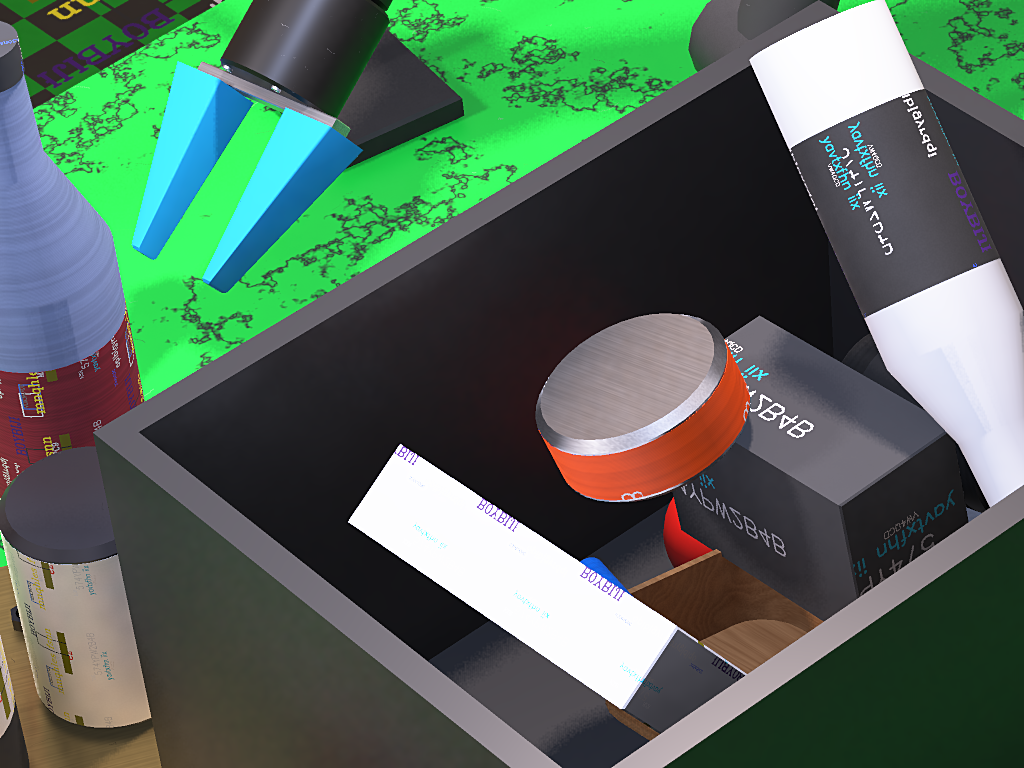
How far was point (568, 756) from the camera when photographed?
1824 millimetres

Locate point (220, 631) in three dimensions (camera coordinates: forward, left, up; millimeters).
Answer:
(1679, 117, -99)

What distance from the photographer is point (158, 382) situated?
204.2cm

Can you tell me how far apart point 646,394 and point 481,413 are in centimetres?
13.2

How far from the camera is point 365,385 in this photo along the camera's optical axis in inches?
69.24

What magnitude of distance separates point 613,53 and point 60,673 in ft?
1.766

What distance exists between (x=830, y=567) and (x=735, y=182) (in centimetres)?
21.8

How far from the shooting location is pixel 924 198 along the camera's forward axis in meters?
1.673

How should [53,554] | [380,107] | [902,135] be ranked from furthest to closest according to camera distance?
1. [380,107]
2. [53,554]
3. [902,135]

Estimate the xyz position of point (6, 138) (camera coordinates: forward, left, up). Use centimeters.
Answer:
(176.8, 21.3, 10.4)

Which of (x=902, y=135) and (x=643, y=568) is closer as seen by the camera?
(x=902, y=135)

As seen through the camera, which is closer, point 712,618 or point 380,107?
point 712,618

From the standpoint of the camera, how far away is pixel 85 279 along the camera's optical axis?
180.6cm

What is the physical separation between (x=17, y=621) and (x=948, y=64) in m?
0.592

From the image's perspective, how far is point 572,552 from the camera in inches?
75.18

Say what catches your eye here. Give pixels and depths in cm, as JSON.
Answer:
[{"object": "can", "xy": [72, 592], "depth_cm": 180.5}]

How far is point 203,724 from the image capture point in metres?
1.745

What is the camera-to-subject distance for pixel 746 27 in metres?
2.016
